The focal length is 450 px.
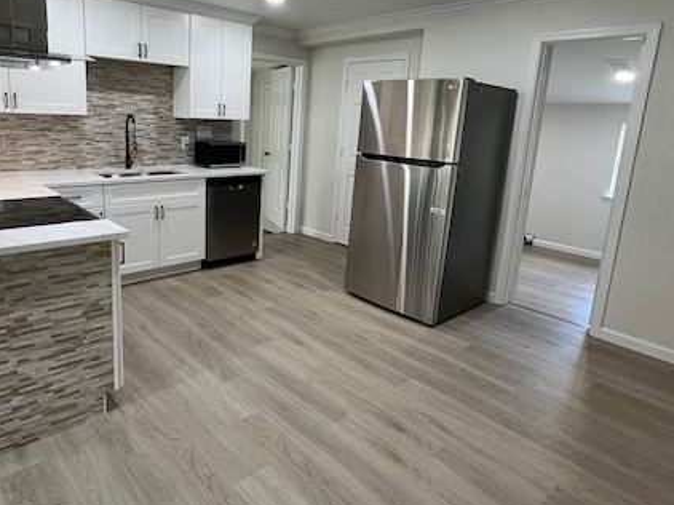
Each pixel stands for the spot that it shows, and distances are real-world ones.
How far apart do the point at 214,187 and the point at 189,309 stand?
120cm

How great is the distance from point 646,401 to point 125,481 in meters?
2.75

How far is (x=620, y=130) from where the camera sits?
5482 millimetres

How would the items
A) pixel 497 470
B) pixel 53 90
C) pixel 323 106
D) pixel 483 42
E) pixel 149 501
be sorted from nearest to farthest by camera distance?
pixel 149 501, pixel 497 470, pixel 53 90, pixel 483 42, pixel 323 106

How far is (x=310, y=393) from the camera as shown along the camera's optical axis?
2.50 m

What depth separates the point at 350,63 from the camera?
16.2ft

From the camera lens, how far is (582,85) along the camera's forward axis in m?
5.09

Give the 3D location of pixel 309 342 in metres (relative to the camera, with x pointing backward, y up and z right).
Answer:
(-3.03, -0.58, -0.21)

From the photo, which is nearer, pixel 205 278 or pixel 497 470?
pixel 497 470

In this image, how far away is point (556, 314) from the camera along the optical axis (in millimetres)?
3929

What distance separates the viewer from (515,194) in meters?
3.76

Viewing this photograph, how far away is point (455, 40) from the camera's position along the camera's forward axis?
12.5ft

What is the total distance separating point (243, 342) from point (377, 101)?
6.61 feet

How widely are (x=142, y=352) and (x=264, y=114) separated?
4.17 meters

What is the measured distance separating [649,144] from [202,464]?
327cm

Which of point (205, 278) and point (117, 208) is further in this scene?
point (205, 278)

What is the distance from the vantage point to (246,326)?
10.3 ft

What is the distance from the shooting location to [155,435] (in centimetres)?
205

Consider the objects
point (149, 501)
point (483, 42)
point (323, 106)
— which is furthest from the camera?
point (323, 106)

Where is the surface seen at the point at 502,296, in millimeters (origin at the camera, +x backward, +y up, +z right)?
(-4016, -339, 1339)

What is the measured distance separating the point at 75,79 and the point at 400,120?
98.8 inches

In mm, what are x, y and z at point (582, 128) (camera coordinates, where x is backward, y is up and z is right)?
(-5776, 1547, 2930)

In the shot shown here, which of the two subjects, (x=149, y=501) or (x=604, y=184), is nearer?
(x=149, y=501)
